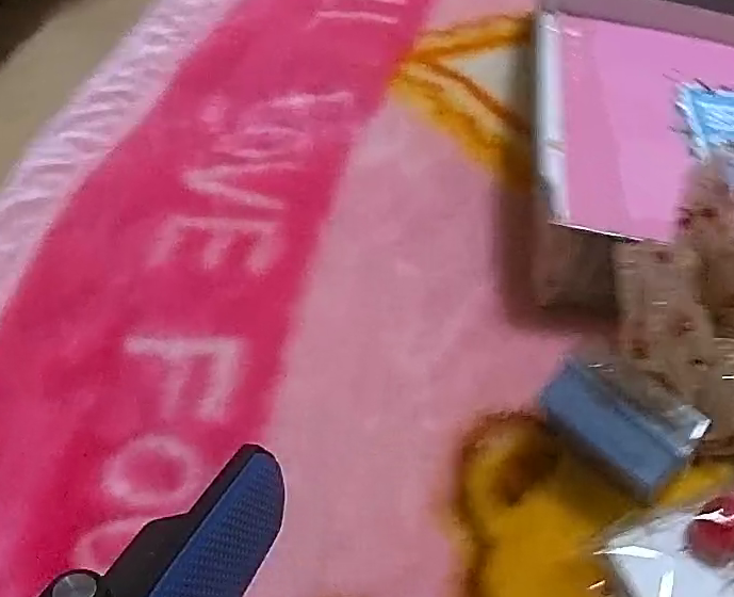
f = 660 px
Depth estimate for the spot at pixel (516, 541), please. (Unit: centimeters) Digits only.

17.3

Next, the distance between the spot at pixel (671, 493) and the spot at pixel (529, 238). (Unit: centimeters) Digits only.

11.3

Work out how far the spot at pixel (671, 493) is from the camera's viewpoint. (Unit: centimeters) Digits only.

17.6

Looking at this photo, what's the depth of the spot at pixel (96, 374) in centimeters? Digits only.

21.9

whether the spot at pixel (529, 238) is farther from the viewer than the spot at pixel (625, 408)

yes

